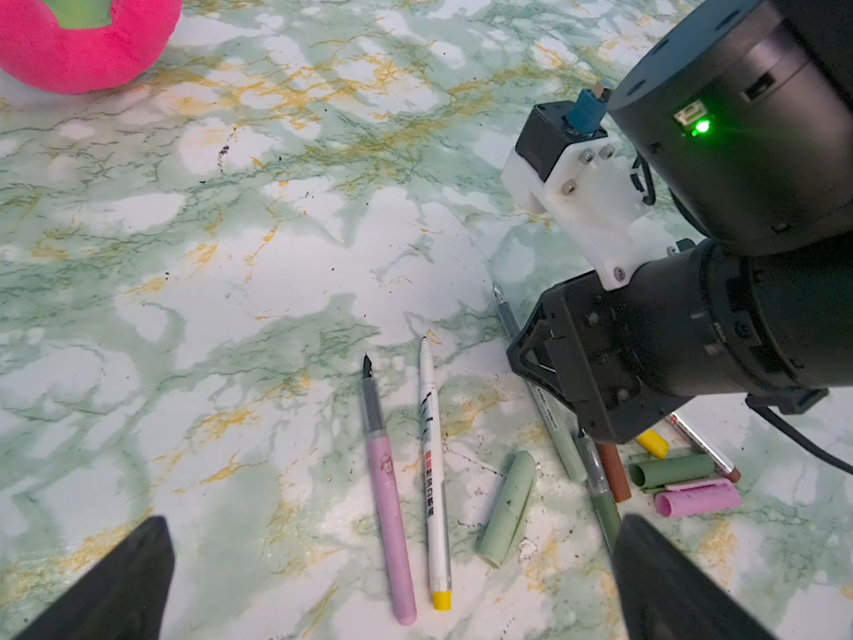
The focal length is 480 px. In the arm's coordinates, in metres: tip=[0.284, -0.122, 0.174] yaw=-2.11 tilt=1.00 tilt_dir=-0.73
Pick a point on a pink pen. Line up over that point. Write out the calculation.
Pink pen: at (377, 443)
Where the gripper would land: (293, 545)
Offset right in the picture: about 0.040 m
Offset up in the picture: about 0.045 m
Picture right, in the arm's axes = (cos(yaw), sin(yaw)) = (cos(-2.11), sin(-2.11)) = (-0.513, -0.858)
Picture up, in the arm's axes = (-sin(yaw), cos(yaw)) = (0.858, -0.513)
Move = offset right * picture right + offset up * picture up = 0.040 * (-0.513, -0.858) + 0.045 * (0.858, -0.513) = (0.018, -0.057) m
Target = tip + move = (0.284, -0.122) + (0.018, -0.057) = (0.302, -0.179) m
Length of the move = sqrt(0.018^2 + (-0.057)^2) = 0.060 m
Lined up before moving (within 0.02 m)? 0.060 >= 0.02, so no
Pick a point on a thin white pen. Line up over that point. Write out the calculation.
Thin white pen: at (434, 475)
Where the gripper would land: (293, 545)
Offset right in the picture: about 0.072 m
Offset up in the picture: about 0.030 m
Picture right, in the arm's axes = (cos(yaw), sin(yaw)) = (cos(-2.11), sin(-2.11)) = (-0.513, -0.858)
Picture up, in the arm's axes = (-sin(yaw), cos(yaw)) = (0.858, -0.513)
Move = offset right * picture right + offset up * picture up = 0.072 * (-0.513, -0.858) + 0.030 * (0.858, -0.513) = (-0.011, -0.077) m
Target = tip + move = (0.284, -0.122) + (-0.011, -0.077) = (0.273, -0.199) m
Length of the move = sqrt((-0.011)^2 + (-0.077)^2) = 0.078 m
Lined up before moving (within 0.02 m)? 0.078 >= 0.02, so no
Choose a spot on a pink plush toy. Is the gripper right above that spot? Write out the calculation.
Pink plush toy: at (37, 18)
Where the gripper would land: (293, 545)
Offset right in the picture: about -0.156 m
Offset up in the picture: about 0.220 m
Picture right, in the arm's axes = (cos(yaw), sin(yaw)) = (cos(-2.11), sin(-2.11)) = (-0.513, -0.858)
Picture up, in the arm's axes = (-sin(yaw), cos(yaw)) = (0.858, -0.513)
Move = offset right * picture right + offset up * picture up = -0.156 * (-0.513, -0.858) + 0.220 * (0.858, -0.513) = (0.269, 0.021) m
Target = tip + move = (0.284, -0.122) + (0.269, 0.021) = (0.553, -0.101) m
Length of the move = sqrt(0.269^2 + 0.021^2) = 0.270 m
Lined up (within 0.02 m)? 0.270 >= 0.02, so no
